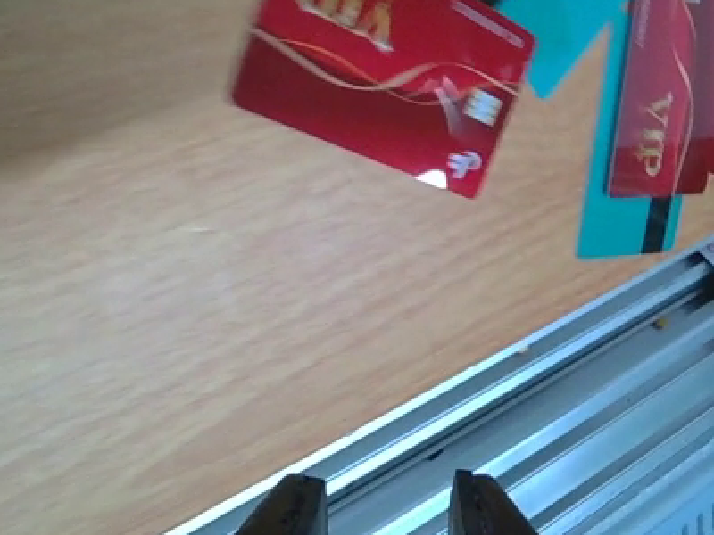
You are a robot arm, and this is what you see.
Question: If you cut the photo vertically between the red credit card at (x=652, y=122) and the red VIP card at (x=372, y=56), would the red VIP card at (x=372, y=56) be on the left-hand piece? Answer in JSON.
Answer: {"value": "yes"}

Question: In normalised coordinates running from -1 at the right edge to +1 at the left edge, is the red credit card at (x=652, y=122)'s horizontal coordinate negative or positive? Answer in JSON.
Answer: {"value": "negative"}

